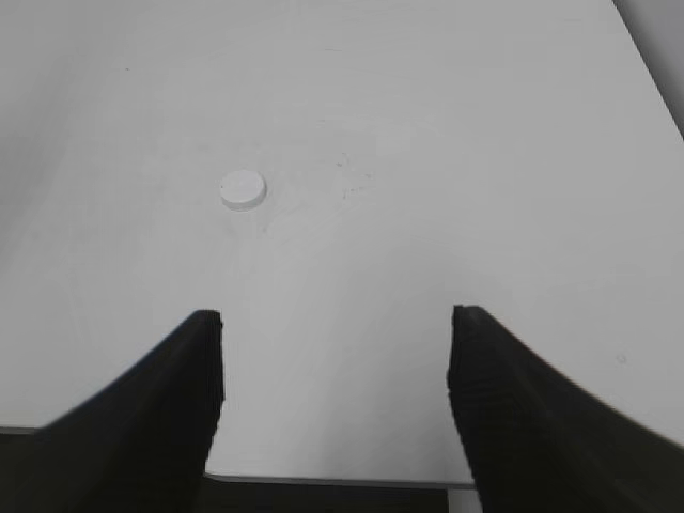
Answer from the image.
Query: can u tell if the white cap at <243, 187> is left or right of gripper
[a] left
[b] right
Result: [a]
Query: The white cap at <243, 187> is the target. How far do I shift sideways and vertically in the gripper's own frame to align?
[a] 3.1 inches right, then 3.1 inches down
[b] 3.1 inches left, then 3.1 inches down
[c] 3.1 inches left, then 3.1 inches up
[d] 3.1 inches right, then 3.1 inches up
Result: [b]
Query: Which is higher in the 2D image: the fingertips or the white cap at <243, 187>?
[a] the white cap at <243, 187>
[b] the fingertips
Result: [a]
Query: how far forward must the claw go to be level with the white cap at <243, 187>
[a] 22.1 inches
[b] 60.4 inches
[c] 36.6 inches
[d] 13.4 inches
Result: [d]
